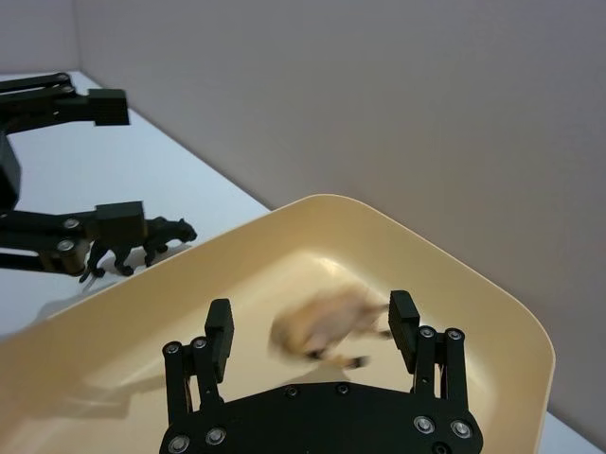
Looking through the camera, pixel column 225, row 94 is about 44.4cm away.
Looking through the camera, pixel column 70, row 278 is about 33.4cm away.
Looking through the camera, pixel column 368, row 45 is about 30.8cm away.
